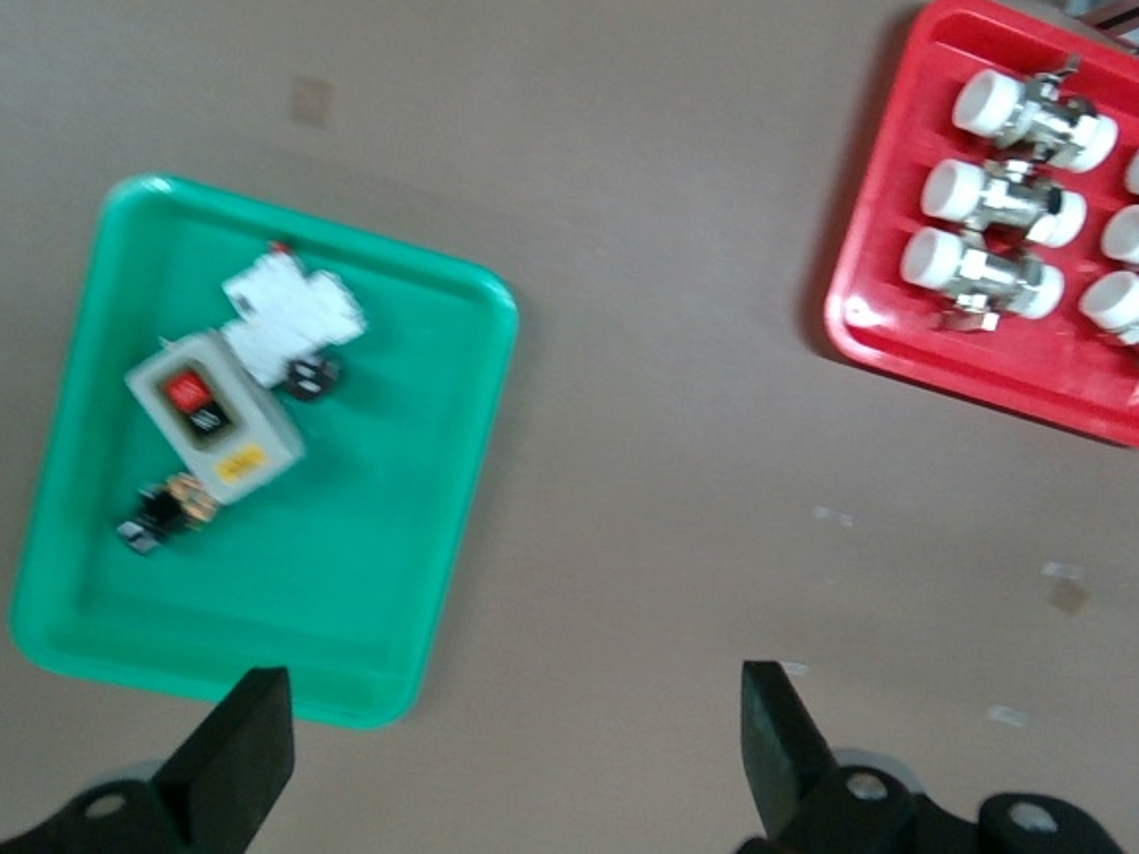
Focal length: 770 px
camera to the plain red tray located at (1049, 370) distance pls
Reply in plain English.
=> The depth is 23.3 inches.
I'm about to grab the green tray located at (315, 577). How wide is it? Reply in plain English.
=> Something like 10.4 inches.
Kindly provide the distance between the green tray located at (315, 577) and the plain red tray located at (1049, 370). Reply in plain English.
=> That's roughly 22.7 inches.
